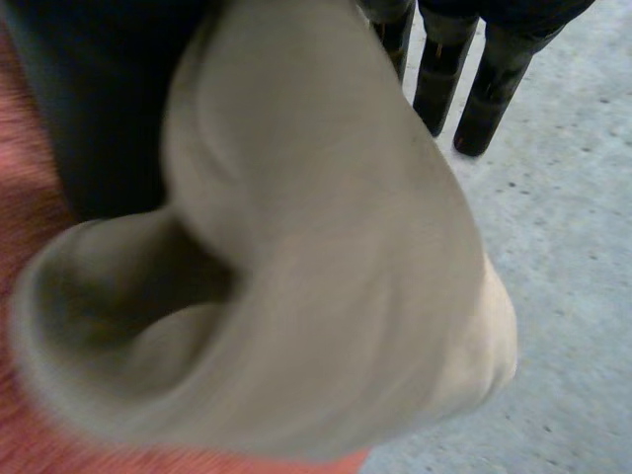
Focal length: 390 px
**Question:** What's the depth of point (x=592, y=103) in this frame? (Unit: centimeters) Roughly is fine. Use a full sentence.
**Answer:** Relative to the camera, point (x=592, y=103) sits at a depth of 53cm.

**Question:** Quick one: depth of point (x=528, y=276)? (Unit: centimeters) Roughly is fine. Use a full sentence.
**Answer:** Point (x=528, y=276) sits 51cm from the camera.

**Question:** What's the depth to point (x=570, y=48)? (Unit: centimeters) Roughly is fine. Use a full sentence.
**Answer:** From the viewpoint of this photo, point (x=570, y=48) is 54cm away.

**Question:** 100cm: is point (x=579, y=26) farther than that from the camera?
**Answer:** No

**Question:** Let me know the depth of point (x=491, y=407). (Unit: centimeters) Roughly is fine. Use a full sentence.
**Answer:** The range from the camera to point (x=491, y=407) is 50cm.

